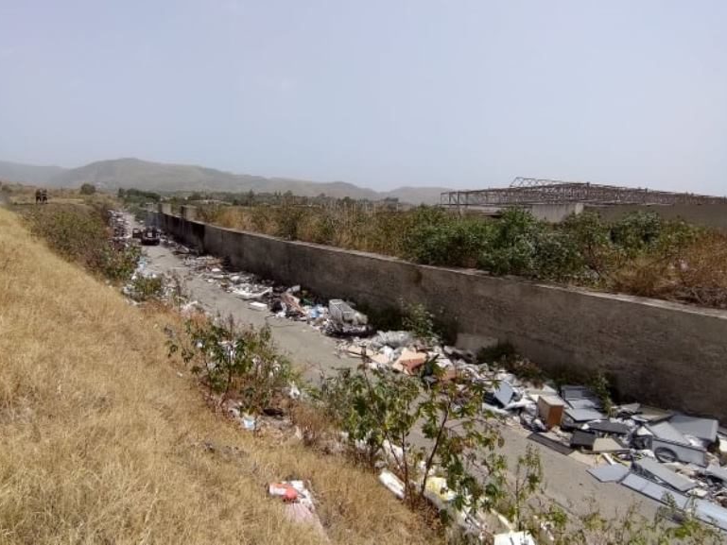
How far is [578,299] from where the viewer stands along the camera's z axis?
5.61 m

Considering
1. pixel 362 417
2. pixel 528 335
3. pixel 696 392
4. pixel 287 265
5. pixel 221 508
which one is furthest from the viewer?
pixel 287 265

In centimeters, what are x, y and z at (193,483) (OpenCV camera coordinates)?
(-85, 105, 214)

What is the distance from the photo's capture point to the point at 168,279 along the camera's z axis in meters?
11.3

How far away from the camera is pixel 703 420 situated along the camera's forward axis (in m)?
4.59

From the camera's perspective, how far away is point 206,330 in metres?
5.93

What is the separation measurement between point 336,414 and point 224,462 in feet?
5.12

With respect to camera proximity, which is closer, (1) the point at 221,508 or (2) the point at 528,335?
(1) the point at 221,508

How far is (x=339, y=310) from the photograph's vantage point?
816 centimetres

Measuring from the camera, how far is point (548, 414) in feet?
16.0

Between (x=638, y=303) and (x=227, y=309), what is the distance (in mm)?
7377

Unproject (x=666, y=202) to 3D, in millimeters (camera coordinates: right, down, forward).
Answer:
(12627, -2935, 19698)

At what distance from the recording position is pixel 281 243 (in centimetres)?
1126

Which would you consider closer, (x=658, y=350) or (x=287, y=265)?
(x=658, y=350)

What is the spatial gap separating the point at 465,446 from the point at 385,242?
6.11 meters

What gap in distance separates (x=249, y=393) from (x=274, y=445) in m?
0.78

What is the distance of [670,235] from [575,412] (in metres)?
3.18

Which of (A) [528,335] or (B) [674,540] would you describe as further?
(A) [528,335]

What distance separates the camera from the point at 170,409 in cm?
321

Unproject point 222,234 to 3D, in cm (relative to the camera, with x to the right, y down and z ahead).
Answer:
(-500, -133, 1521)

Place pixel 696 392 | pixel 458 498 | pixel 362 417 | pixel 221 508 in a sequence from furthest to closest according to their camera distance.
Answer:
1. pixel 696 392
2. pixel 362 417
3. pixel 458 498
4. pixel 221 508

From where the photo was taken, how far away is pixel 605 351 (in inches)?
212

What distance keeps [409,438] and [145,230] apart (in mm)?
22511
